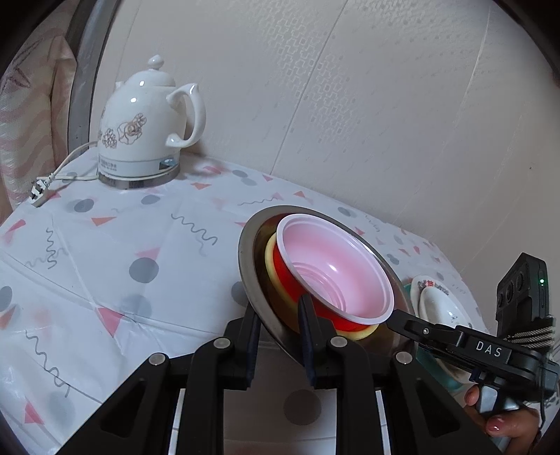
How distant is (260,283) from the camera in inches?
4.87

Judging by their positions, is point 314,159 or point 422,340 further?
point 314,159

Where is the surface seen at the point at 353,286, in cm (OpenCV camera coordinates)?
(7.0, 4.0, 18.9)

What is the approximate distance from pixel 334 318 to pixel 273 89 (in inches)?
15.64

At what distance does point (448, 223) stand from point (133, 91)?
0.905 metres

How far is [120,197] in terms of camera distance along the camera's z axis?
231mm

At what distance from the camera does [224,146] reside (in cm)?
40.0

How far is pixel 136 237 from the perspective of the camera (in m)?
0.197

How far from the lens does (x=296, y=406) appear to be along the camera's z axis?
0.133m

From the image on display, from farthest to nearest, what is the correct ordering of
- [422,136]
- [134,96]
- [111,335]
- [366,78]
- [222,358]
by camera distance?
1. [422,136]
2. [366,78]
3. [134,96]
4. [111,335]
5. [222,358]

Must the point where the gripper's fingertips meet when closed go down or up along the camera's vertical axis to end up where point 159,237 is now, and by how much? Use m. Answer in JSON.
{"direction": "up", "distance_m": 0.041}

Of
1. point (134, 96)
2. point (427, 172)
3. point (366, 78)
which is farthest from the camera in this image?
point (427, 172)

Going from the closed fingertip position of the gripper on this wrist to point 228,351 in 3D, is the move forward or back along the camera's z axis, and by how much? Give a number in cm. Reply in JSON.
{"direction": "back", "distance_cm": 5.8}

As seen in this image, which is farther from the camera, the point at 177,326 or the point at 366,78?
the point at 366,78

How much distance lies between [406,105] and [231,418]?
1.933ft

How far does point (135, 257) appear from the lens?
0.590ft

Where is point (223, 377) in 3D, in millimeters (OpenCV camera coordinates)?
(-19, 47, 64)

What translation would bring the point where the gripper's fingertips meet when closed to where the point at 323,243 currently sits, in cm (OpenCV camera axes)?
(4.2, -3.4, 6.7)

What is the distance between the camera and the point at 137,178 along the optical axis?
25.3 centimetres

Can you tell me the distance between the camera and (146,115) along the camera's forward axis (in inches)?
8.04

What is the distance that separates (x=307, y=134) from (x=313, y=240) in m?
0.302

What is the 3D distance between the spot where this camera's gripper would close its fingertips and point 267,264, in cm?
2.4

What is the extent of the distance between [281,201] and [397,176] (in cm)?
32.9

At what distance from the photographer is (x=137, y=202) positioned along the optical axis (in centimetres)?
23.6

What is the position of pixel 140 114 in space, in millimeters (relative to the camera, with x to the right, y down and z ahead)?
(-176, -165, 199)

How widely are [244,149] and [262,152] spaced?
3.9 centimetres

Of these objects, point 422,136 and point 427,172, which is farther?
point 427,172
